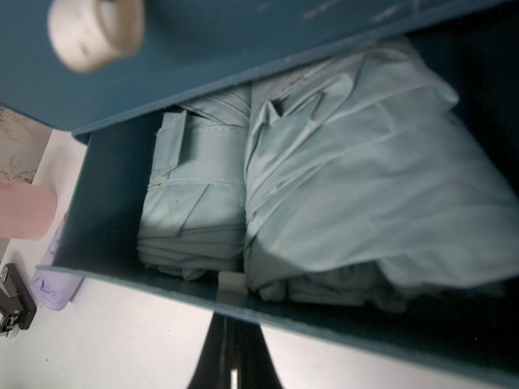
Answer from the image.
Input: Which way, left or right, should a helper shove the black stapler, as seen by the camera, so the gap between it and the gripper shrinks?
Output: right
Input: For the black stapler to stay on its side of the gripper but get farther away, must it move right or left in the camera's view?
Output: left
